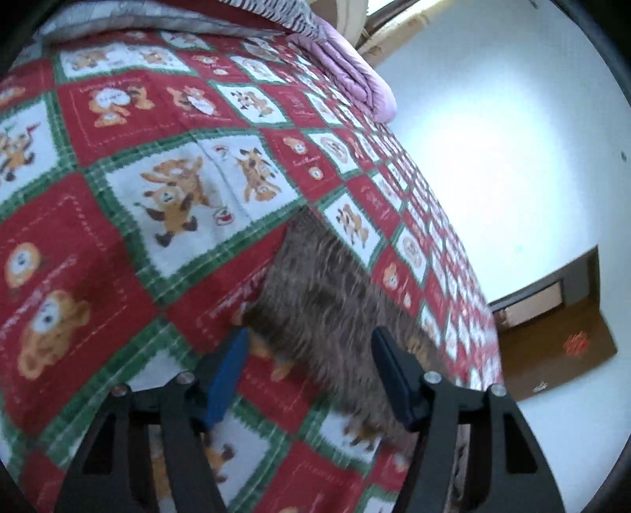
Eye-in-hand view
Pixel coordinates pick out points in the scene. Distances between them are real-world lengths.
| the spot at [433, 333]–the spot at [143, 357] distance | 33.8 centimetres |
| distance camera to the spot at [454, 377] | 33.3 centimetres |
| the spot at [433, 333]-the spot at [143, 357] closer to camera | The spot at [143, 357] |
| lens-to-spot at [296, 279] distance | 15.4 centimetres |
